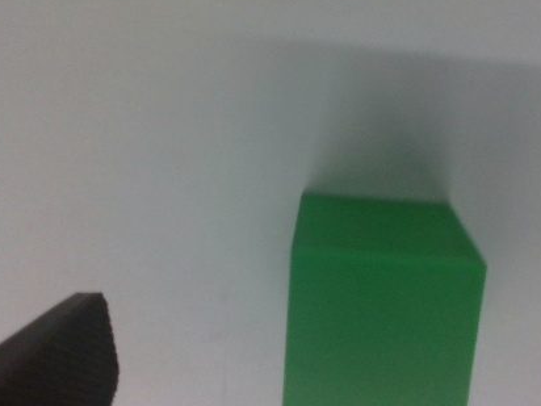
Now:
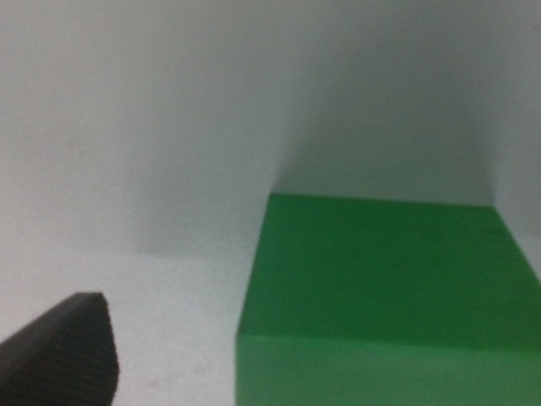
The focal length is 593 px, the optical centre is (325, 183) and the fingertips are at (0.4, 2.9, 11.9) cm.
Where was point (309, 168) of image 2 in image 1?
[328, 179]
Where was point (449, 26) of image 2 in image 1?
[416, 86]
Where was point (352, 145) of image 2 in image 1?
[356, 163]
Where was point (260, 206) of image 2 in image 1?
[296, 201]
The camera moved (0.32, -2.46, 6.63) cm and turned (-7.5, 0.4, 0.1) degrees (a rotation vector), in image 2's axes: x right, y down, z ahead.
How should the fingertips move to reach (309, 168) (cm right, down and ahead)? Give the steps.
Same point in image 1: (328, 179)
Lens distortion: small
Corrected for the turn = (328, 179) rotated by (7.5, -0.4, -0.1) degrees = (324, 101)
Disparity in y = 101 - 168 = -67 px
Pixels from centre = 101 - 183 = -82 px
Depth = (focal length * move down - pixels from centre * move ahead) / disparity = (593 * (-2.46) - (-82) * 6.63) / (-67) = (-1458.78 - (-543.66)) / (-67) = -915.12 / (-67) = 13.7 cm
Right of the camera = (x - centre x) * depth / focal length = (309 - 325) * 13.7 / 593 = -0.4 cm
Down from the camera = (y - centre y) * depth / focal length = (168 - 183) * 13.7 / 593 = -0.3 cm
From the fingertips = (right, down, depth) - fingertips = (-0.4, -0.3, 13.7) - (0.4, 2.9, 11.9) = (-0.8, -3.2, 1.8) cm
If I closed now, would that point be between the fingertips? no
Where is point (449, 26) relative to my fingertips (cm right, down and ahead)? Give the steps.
Same point in image 1: (416, 86)
Lens distortion: small
Corrected for the turn = (416, 86) rotated by (7.5, -0.4, -0.1) degrees = (414, 4)
Disparity in x = 414 - 449 = -35 px
Pixels from centre = 414 - 325 = 89 px
Depth = (focal length * move right - pixels from centre * move ahead) / disparity = (593 * 0.32 - 89 * 6.63) / (-35) = (189.76 - 590.07) / (-35) = -400.31 / (-35) = 11.4 cm
Right of the camera = (x - centre x) * depth / focal length = (449 - 325) * 11.4 / 593 = 2.4 cm
Down from the camera = (y - centre y) * depth / focal length = (26 - 183) * 11.4 / 593 = -3.0 cm
From the fingertips = (right, down, depth) - fingertips = (2.4, -3.0, 11.4) - (0.4, 2.9, 11.9) = (2.0, -5.9, -0.5) cm
If I closed now, would that point be between the fingertips? no
